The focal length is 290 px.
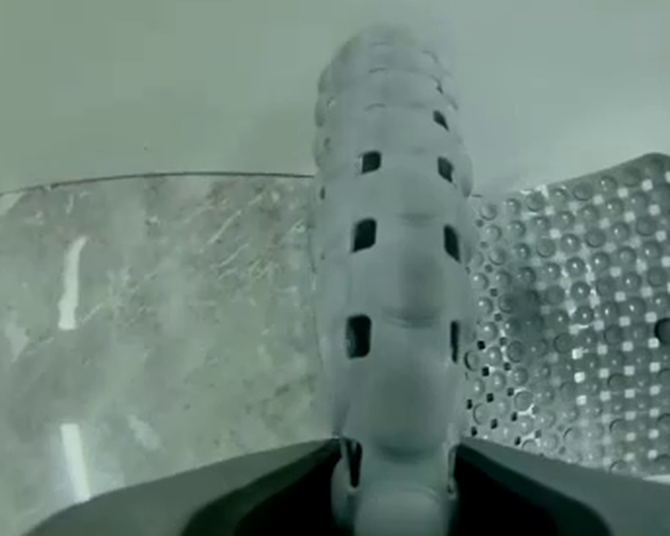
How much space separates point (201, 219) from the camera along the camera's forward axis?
0.25 metres

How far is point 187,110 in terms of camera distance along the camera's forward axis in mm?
211

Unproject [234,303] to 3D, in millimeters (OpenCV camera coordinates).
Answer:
(-82, 27, 240)

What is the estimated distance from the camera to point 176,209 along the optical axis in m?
0.25

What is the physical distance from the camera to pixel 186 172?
0.861ft

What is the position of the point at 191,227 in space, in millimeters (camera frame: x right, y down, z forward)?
(-122, -36, 248)

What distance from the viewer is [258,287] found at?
246 millimetres

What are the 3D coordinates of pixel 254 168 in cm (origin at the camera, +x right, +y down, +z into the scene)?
(-7.5, -9.1, 27.2)

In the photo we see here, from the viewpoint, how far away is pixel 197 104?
208 millimetres

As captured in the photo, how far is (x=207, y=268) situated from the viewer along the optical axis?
0.24 metres

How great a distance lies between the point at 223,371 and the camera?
222 mm

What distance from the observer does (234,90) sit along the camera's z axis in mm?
203
